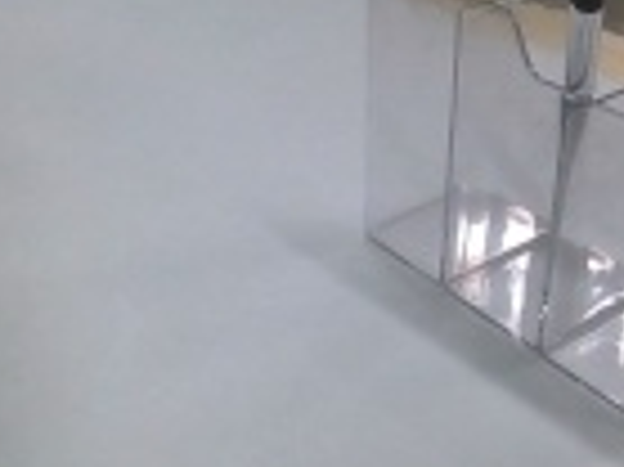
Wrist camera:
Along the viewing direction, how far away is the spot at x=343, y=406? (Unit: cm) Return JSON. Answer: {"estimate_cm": 27.2}
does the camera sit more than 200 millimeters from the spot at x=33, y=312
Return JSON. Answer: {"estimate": true}
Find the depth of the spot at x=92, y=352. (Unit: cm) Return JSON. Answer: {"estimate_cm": 29.5}
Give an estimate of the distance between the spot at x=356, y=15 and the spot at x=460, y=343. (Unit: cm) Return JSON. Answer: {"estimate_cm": 27.6}
